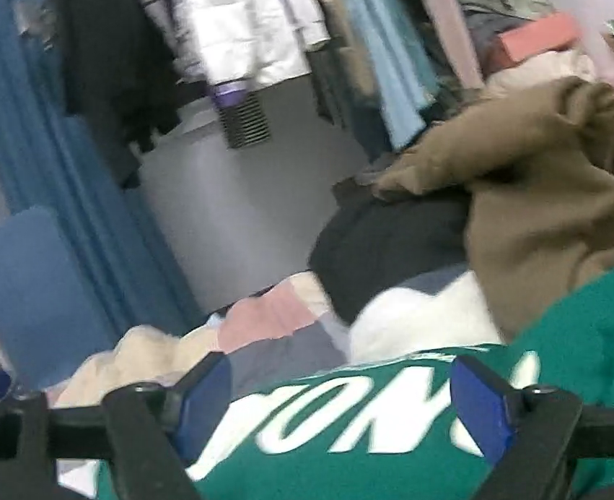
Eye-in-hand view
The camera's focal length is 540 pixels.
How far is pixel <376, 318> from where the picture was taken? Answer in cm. 59.3 centimetres
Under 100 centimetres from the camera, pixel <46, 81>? no
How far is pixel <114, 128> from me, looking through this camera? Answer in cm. 153.7 centimetres
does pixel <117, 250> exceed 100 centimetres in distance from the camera yes
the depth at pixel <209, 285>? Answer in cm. 267.3 centimetres
